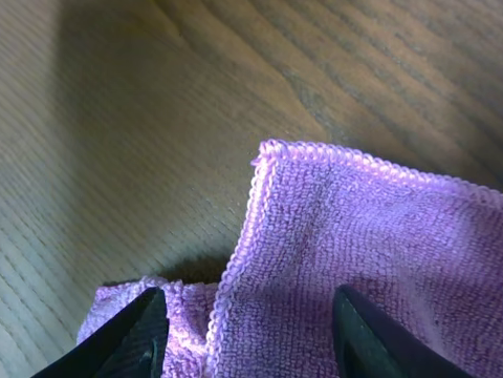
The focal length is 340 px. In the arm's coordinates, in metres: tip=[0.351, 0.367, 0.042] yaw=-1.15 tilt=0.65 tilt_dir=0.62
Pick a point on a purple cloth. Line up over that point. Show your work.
Purple cloth: at (461, 256)
Where the gripper would land: (251, 305)
Offset right in the picture: about 0.074 m
Offset up in the picture: about 0.015 m
Picture right, in the arm's axes = (cos(yaw), sin(yaw)) = (cos(-1.15), sin(-1.15)) = (0.408, -0.913)
Picture up, in the arm's axes = (-sin(yaw), cos(yaw)) = (0.913, 0.408)
Move = offset right * picture right + offset up * picture up = 0.074 * (0.408, -0.913) + 0.015 * (0.913, 0.408) = (0.044, -0.061) m
Goal = tip + move = (0.351, 0.367) + (0.044, -0.061) = (0.395, 0.306) m
Distance to move = sqrt(0.044^2 + (-0.061)^2) = 0.075 m
Lined up before moving (within 0.02 m)? 0.075 >= 0.02, so no
